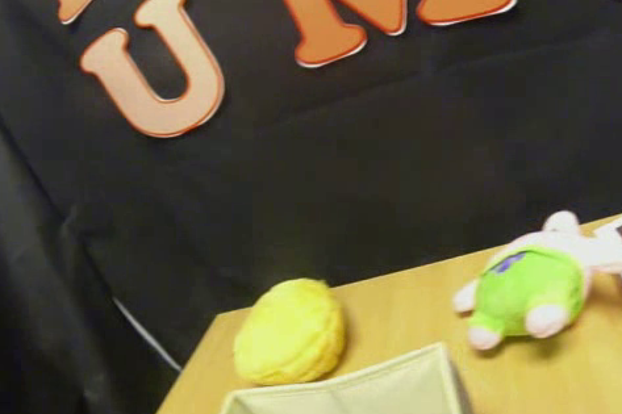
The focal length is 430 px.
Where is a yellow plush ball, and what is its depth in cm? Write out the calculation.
Position in the image: (289, 345)
Endpoints: (239, 331), (345, 331)
Span in pixels = 345 − 239 = 106 px
Physical span ≈ 13.6 cm
Depth = focal length × physical span ÷ span in pixels = 430 × 13.6 ÷ 106 = 55.2 cm
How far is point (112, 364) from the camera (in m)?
0.953
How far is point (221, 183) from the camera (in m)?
0.796
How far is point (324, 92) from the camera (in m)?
0.642
